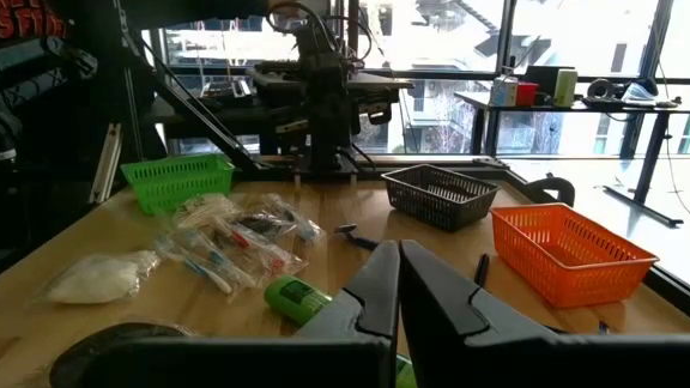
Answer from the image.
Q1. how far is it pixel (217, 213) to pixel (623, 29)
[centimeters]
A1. Close to 409.0 centimeters.

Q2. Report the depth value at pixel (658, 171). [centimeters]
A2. Close to 325.2 centimeters.

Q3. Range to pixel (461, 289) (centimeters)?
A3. I'd say 7.3 centimeters.

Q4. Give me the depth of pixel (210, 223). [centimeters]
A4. Close to 54.3 centimeters.

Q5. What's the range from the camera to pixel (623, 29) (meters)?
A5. Roughly 3.273 meters from the viewpoint.

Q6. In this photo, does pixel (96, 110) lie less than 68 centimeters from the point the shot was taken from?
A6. No

